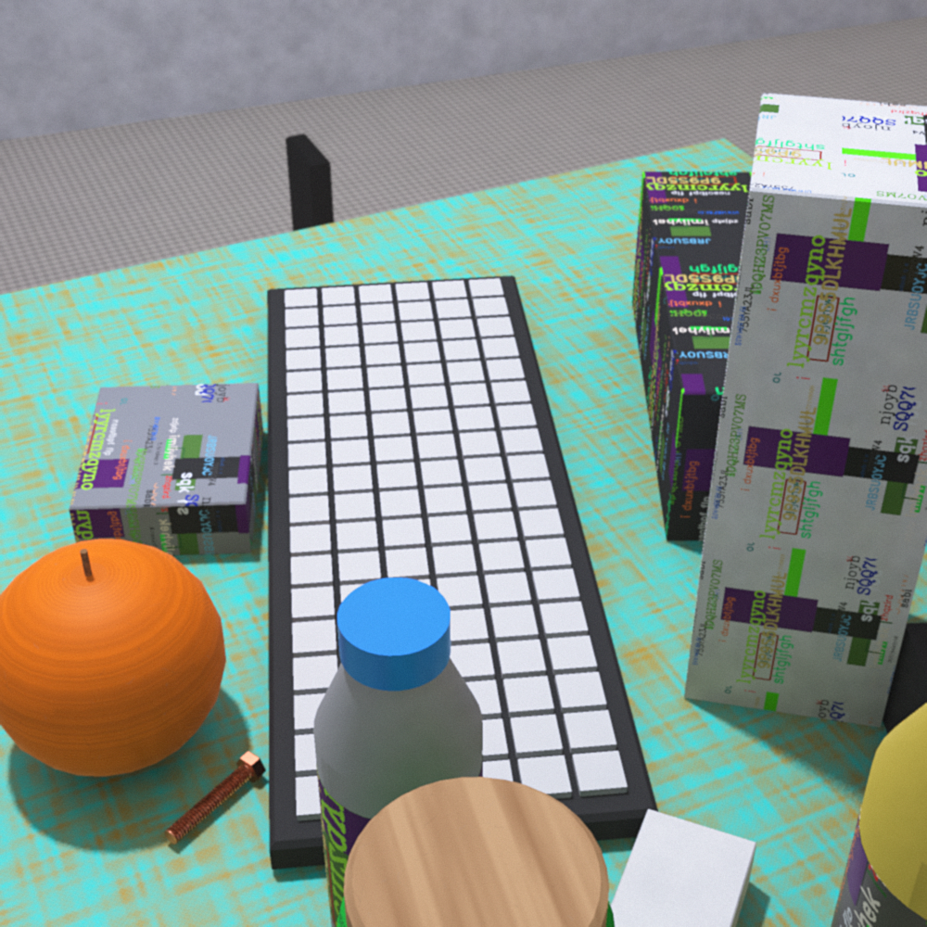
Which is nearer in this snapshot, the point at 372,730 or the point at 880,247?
the point at 372,730

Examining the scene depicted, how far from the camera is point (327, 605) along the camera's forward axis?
56.5 cm

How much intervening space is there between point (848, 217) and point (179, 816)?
11.66 inches

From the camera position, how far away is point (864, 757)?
1.726 ft

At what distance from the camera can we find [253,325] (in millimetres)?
757

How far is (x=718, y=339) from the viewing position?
0.60 meters

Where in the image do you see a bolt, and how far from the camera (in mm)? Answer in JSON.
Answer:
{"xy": [217, 795], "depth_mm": 503}

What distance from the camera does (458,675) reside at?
404 millimetres

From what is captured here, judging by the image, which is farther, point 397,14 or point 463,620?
point 397,14

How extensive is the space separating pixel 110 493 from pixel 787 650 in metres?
0.28

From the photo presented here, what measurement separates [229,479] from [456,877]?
30.2cm

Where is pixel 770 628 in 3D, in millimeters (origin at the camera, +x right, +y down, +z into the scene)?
(109, 58, 519)

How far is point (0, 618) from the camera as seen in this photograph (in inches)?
19.25

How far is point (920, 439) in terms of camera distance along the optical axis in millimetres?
459

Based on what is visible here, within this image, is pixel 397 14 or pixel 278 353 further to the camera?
pixel 397 14

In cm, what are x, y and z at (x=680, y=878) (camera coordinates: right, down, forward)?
(6.8, 13.0, 46.0)

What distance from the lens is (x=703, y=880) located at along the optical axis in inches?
18.09

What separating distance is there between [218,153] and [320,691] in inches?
90.63
